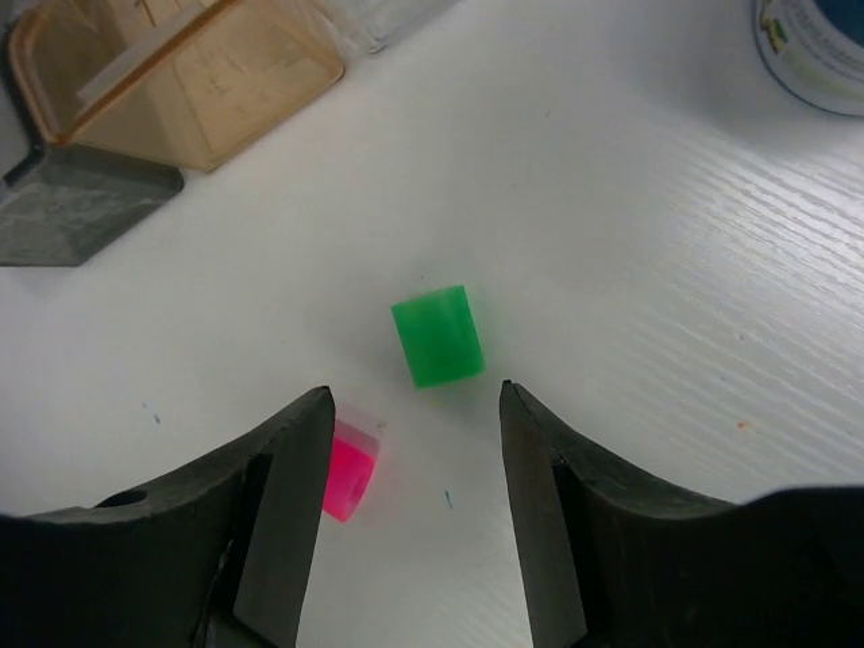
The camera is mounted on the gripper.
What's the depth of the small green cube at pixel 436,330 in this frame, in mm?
179 mm

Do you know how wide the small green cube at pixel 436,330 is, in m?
0.025 m

